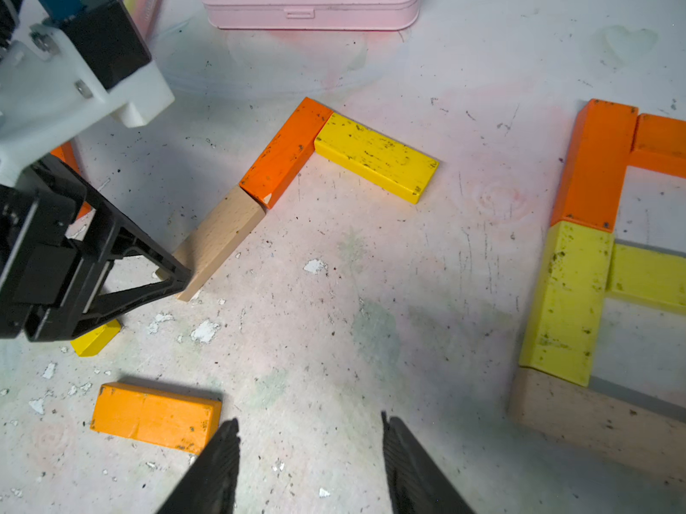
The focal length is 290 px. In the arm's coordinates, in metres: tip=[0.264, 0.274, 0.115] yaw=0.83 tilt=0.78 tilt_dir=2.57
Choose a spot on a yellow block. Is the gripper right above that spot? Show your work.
Yellow block: pixel (384, 161)
Where the gripper would land: (332, 398)
Error right in the image ≈ 0.043 m
Error up in the image ≈ 0.152 m
Image right, in the arm's axes = (cos(yaw), sin(yaw)) = (cos(0.83), sin(0.83)) = (0.675, 0.738)
Image up, in the arm's axes = (-sin(yaw), cos(yaw)) = (-0.738, 0.675)
Move = error right × image right + error up × image up = 0.043 × (0.675, 0.738) + 0.152 × (-0.738, 0.675) = (-0.083, 0.134) m
Goal = tip + move = (0.264, 0.274) + (-0.083, 0.134) = (0.181, 0.408) m
Length of the move = √((-0.083)² + 0.134²) = 0.158 m
Lined up (within 0.02 m)? 0.158 ≥ 0.02, so no
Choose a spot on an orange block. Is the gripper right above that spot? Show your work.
Orange block: pixel (272, 172)
Where the gripper would land: (332, 398)
Error right in the image ≈ -0.041 m
Error up in the image ≈ 0.153 m
Image right, in the arm's axes = (cos(yaw), sin(yaw)) = (cos(0.83), sin(0.83)) = (0.675, 0.738)
Image up, in the arm's axes = (-sin(yaw), cos(yaw)) = (-0.738, 0.675)
Move = error right × image right + error up × image up = -0.041 × (0.675, 0.738) + 0.153 × (-0.738, 0.675) = (-0.141, 0.073) m
Goal = tip + move = (0.264, 0.274) + (-0.141, 0.073) = (0.123, 0.347) m
Length of the move = √((-0.141)² + 0.073²) = 0.159 m
Lined up (within 0.02 m)? 0.159 ≥ 0.02, so no
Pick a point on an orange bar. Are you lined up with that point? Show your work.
Orange bar: pixel (590, 189)
Where the gripper would land: (332, 398)
Error right in the image ≈ 0.168 m
Error up in the image ≈ 0.120 m
Image right, in the arm's axes = (cos(yaw), sin(yaw)) = (cos(0.83), sin(0.83)) = (0.675, 0.738)
Image up, in the arm's axes = (-sin(yaw), cos(yaw)) = (-0.738, 0.675)
Move = error right × image right + error up × image up = 0.168 × (0.675, 0.738) + 0.120 × (-0.738, 0.675) = (0.025, 0.205) m
Goal = tip + move = (0.264, 0.274) + (0.025, 0.205) = (0.289, 0.479) m
Length of the move = √(0.025² + 0.205²) = 0.207 m
Lined up (within 0.02 m)? 0.207 ≥ 0.02, so no
